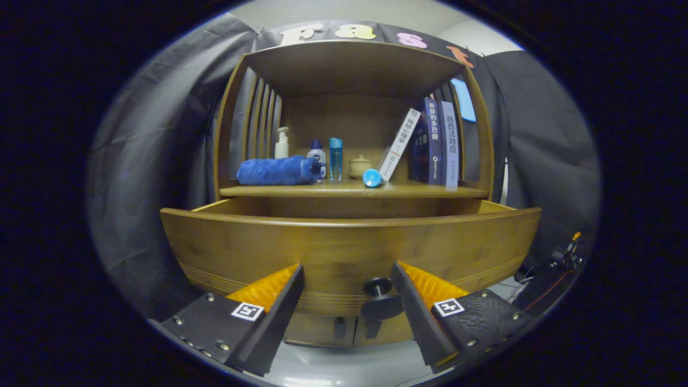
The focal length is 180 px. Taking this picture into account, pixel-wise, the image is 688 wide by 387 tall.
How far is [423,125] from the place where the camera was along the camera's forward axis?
0.411 meters

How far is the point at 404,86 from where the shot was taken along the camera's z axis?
1.490 feet

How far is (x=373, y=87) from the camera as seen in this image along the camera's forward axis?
48.3 centimetres

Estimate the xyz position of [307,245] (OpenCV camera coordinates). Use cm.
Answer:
(-3.4, 4.4, 14.2)

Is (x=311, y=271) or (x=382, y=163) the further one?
(x=382, y=163)

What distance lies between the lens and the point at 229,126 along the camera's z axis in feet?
0.868

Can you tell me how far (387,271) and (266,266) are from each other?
0.114 metres

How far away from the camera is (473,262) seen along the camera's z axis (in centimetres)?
15.3

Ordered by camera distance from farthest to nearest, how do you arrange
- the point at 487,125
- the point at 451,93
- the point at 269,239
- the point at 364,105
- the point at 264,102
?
the point at 364,105, the point at 264,102, the point at 451,93, the point at 487,125, the point at 269,239

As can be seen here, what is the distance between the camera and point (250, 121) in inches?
13.78

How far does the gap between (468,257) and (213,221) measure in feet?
0.891

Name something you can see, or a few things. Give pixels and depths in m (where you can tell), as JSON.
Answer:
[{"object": "blue bottle", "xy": [335, 158], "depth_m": 0.522}, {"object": "small lidded jar", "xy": [359, 165], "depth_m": 0.508}, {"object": "pump bottle", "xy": [281, 143], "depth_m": 0.482}, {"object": "drawer knob", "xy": [380, 299]}, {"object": "rolled blue towel", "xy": [279, 171], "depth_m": 0.312}]

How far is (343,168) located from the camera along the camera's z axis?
597mm

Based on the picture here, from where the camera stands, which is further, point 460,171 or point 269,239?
point 460,171

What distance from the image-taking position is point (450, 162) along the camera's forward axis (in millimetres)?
366

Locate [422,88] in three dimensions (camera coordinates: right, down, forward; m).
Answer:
(0.255, -0.441, 0.446)

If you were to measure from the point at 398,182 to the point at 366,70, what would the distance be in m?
0.388

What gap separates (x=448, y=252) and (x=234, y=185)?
389mm
